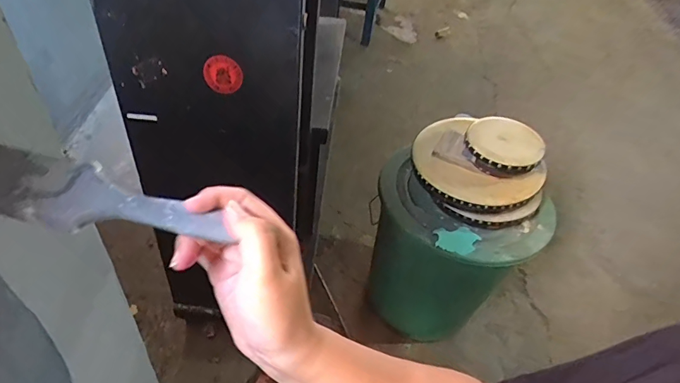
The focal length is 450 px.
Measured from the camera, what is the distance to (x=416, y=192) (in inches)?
53.92

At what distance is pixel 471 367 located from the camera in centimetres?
170.4

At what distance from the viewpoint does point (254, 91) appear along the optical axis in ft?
3.076

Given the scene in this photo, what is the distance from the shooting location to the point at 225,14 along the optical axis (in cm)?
84.1

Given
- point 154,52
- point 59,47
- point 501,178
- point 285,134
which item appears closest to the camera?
point 154,52

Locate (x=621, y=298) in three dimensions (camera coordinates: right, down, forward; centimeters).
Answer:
(114.0, 44.7, 197.8)

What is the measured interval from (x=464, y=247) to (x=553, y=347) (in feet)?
2.765

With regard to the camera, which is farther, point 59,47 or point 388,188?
point 59,47

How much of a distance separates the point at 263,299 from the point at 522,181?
104.1cm

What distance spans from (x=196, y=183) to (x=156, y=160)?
0.110 m

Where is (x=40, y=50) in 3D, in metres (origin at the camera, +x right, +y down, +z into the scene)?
(-1.400, -0.660, 1.980)

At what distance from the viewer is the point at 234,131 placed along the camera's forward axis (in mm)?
1013

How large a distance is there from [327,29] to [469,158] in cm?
67.1

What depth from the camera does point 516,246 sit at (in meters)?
1.261

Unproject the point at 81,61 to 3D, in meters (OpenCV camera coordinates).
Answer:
(-1.269, -0.638, 2.099)

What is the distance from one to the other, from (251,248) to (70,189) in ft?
0.406

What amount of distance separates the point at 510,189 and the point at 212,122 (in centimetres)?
75.7

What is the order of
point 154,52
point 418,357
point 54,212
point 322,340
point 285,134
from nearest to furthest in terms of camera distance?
1. point 54,212
2. point 322,340
3. point 154,52
4. point 285,134
5. point 418,357

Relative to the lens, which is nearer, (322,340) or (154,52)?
(322,340)

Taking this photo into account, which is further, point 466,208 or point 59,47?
point 59,47

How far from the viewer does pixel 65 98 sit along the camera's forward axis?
2129mm

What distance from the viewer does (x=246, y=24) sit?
84.9cm

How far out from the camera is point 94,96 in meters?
2.207
